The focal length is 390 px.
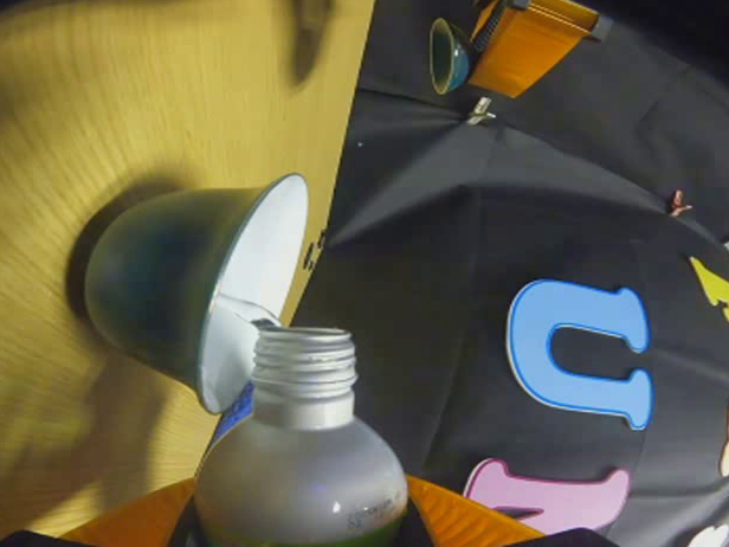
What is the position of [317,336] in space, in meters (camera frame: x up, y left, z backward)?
(-0.018, 0.011, -0.091)

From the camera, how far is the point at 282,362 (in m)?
0.087

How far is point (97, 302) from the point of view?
0.087 meters

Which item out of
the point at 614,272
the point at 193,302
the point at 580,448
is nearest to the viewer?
the point at 193,302

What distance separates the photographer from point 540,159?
0.600 meters

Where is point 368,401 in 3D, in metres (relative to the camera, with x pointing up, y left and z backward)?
(-0.213, -0.010, -0.526)

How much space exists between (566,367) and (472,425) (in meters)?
0.214

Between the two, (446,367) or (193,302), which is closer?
(193,302)

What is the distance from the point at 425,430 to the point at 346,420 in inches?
17.77

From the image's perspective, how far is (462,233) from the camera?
61.7cm

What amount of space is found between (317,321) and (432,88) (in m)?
0.548

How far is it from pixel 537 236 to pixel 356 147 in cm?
36.0

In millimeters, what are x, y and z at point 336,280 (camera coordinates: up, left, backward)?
(-12, 47, -648)

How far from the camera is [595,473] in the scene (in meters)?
0.412

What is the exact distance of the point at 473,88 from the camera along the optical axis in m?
0.616

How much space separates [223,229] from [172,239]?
0.048 ft

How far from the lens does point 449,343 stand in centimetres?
58.8

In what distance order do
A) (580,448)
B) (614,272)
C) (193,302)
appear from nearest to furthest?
1. (193,302)
2. (580,448)
3. (614,272)

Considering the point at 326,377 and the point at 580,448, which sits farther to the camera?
the point at 580,448

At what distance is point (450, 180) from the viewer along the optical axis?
0.633 meters

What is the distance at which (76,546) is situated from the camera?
0.142 ft

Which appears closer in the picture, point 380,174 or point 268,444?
point 268,444

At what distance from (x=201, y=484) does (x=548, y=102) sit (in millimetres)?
785
